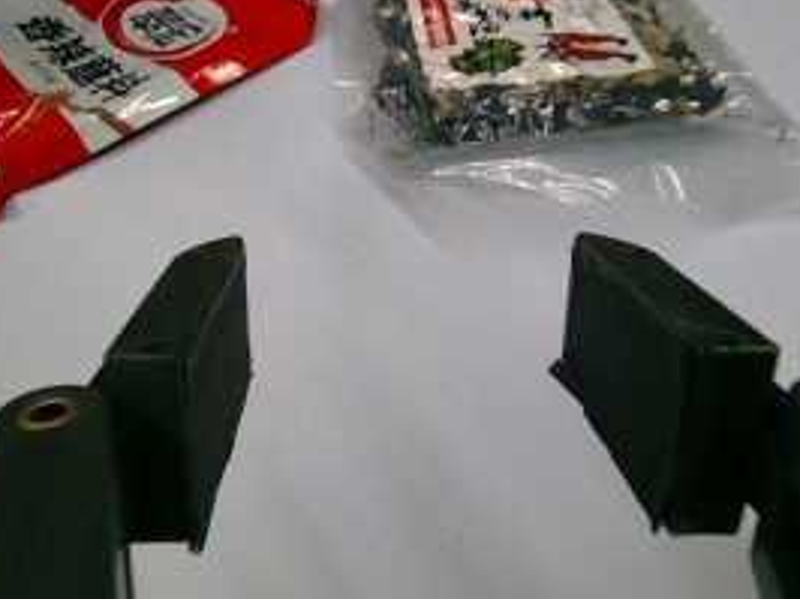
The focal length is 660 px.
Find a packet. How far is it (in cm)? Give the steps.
Position in the image: (542, 73)
Edge pixels: (335, 61), (741, 61)
Span in pixels = 741 − 335 = 406 px
Real span ≈ 18.2 cm
Distance from the camera = focal length × real span ÷ span in pixels = 660 × 18.2 ÷ 406 = 29.6 cm
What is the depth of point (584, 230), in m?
0.244
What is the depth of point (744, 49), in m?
0.308
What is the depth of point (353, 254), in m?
0.247
